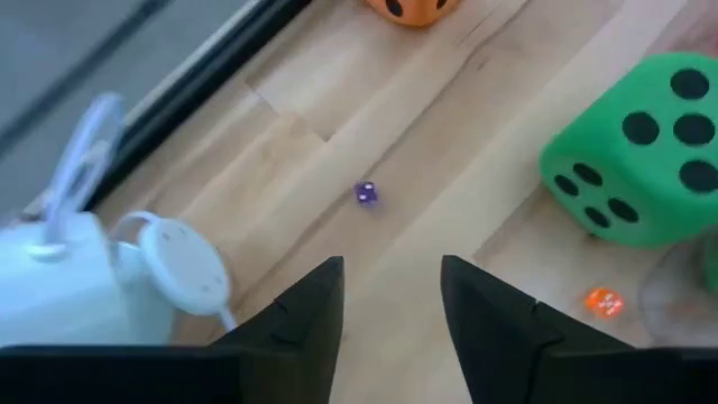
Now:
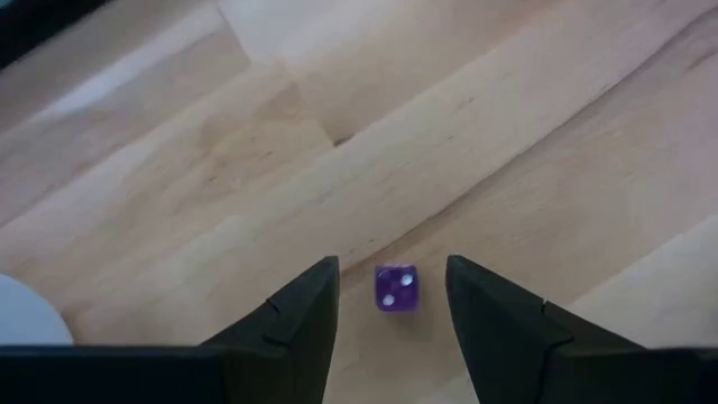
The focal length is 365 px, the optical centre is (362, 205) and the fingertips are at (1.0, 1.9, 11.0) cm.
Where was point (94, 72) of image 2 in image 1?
[203, 136]
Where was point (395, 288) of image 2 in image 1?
[365, 191]
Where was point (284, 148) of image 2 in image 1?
[302, 148]
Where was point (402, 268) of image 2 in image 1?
[366, 183]
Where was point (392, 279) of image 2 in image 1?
[362, 187]
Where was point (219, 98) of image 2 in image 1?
[267, 133]
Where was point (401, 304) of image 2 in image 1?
[369, 198]
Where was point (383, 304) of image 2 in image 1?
[360, 198]
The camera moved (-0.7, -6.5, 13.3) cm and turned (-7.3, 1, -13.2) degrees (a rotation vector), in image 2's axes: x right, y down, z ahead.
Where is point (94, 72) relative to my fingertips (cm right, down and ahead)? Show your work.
Same point in image 1: (203, 136)
Lens distortion: small
With the camera's turn undone = (203, 136) rotated by (7.3, -1, 13.2) degrees = (215, 49)
Disparity in x = 215 - 94 = 121 px
Pixels from centre = 215 - 362 = -147 px
Depth = (focal length * move right - pixels from centre * move ahead) / disparity = (365 * (-0.7) - (-147) * 13.3) / 121 = (-255.5 - (-1955.1)) / 121 = 1699.6 / 121 = 14.0 cm
Right of the camera ~ -10.4 cm
Down from the camera ~ -5.2 cm
From the fingertips = (right, down, depth) - fingertips = (-10.4, -5.2, 14.0) - (1.0, 1.9, 11.0) = (-11.4, -7.1, 3.0) cm
Is that point where the fingertips would close? no
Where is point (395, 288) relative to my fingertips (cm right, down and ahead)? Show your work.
Same point in image 1: (365, 191)
Lens distortion: small
With the camera's turn undone = (365, 191) rotated by (7.3, -1, 13.2) degrees = (367, 145)
Disparity in y = 145 - 288 = -143 px
Pixels from centre = 145 - 205 = -60 px
Depth = (focal length * move down - pixels from centre * move ahead) / disparity = (365 * (-6.5) - (-60) * 13.3) / (-143) = (-2372.5 - (-798)) / (-143) = -1574.5 / (-143) = 11.0 cm
Right of the camera = (x - centre x) * depth / focal length = (395 - 362) * 11.0 / 365 = 1.0 cm
Down from the camera = (y - centre y) * depth / focal length = (288 - 205) * 11.0 / 365 = 2.5 cm
From the fingertips = (right, down, depth) - fingertips = (1.0, 2.5, 11.0) - (1.0, 1.9, 11.0) = (0.0, 0.6, 0.0) cm
Is that point where the fingertips would close? yes
